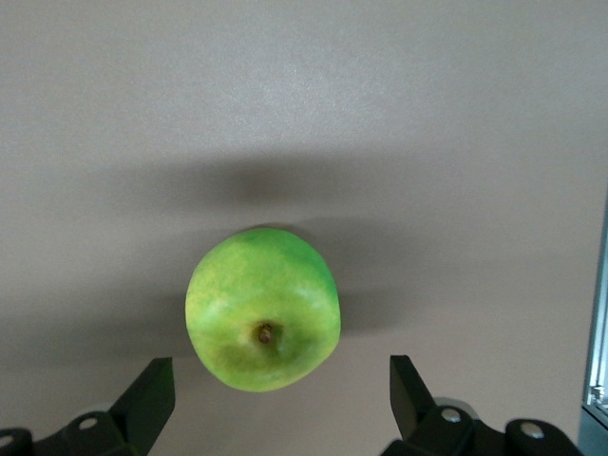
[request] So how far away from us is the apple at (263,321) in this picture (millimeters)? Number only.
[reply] 172
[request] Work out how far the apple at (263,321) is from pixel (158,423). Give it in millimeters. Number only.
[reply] 59
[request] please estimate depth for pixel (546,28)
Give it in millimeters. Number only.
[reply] 208
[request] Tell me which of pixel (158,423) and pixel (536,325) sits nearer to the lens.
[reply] pixel (158,423)
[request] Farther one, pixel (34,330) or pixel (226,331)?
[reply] pixel (34,330)
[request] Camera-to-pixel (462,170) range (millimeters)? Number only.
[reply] 225
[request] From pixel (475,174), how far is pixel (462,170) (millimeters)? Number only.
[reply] 9
